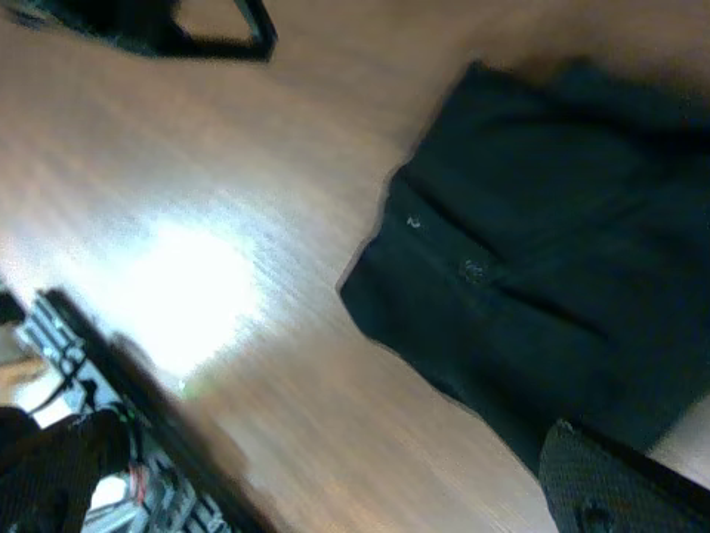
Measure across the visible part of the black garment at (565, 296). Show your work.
True size ~ 17.6 cm
Edge pixels: (482, 416), (698, 108)
Size in pixels = sqrt((698 - 482)**2 + (416 - 108)**2) = 376 px
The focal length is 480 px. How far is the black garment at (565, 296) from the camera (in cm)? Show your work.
Distance from the camera = focal length * true size / size in pixels = 480 * 17.6 / 376 = 22.5 cm
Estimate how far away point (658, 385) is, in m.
0.220
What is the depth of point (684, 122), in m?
0.214
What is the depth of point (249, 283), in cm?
39.3
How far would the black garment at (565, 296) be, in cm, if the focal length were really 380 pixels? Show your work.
Distance from the camera = focal length * true size / size in pixels = 380 * 17.6 / 376 = 17.8 cm
